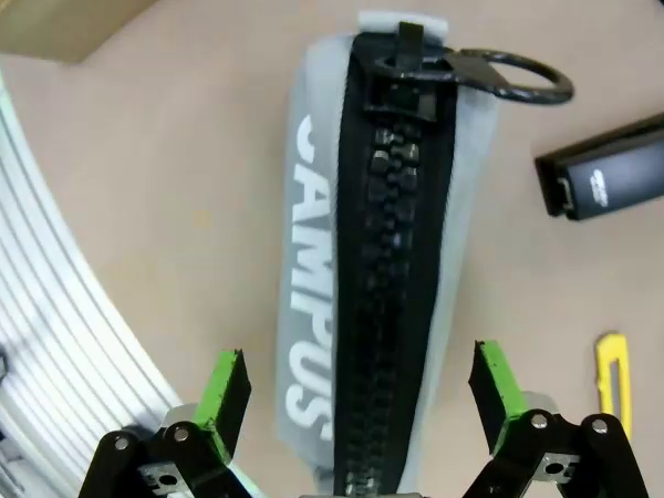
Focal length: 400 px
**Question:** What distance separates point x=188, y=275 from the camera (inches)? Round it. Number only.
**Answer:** 8

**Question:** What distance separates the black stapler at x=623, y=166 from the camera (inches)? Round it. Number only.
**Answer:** 6

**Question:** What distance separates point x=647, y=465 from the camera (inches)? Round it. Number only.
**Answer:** 10

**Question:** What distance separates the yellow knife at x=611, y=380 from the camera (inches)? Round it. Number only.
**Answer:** 9

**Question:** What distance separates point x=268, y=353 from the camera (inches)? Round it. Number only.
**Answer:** 9

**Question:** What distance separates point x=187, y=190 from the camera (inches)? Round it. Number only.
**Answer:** 8

